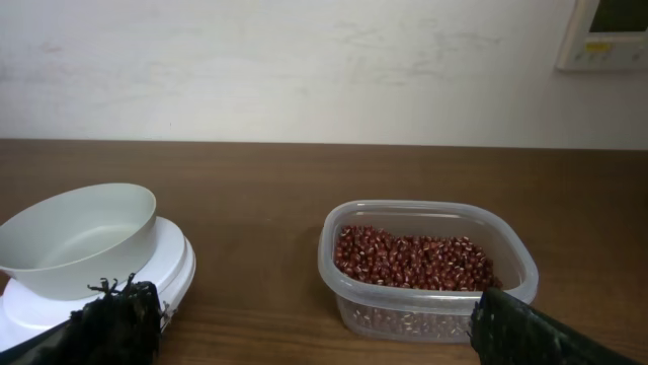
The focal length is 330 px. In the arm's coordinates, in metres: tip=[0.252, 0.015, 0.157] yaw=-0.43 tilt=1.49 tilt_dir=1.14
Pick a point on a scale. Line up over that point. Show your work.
Scale: pixel (32, 313)
Where the gripper would land: below the picture
Error right in the picture ≈ -0.230 m
Error up in the picture ≈ 0.105 m
Picture right, in the arm's axes = (cos(yaw), sin(yaw)) = (cos(-0.43), sin(-0.43)) = (0.909, -0.417)
Picture up, in the arm's axes = (-sin(yaw), cos(yaw)) = (0.417, 0.909)
Move = error right × picture right + error up × picture up = -0.230 × (0.909, -0.417) + 0.105 × (0.417, 0.909) = (-0.165, 0.191) m
Target = tip + move = (0.252, 0.015) + (-0.165, 0.191) = (0.087, 0.206) m
Length of the move = √((-0.165)² + 0.191²) = 0.252 m
Lined up already (within 0.02 m)? 0.252 ≥ 0.02, so no
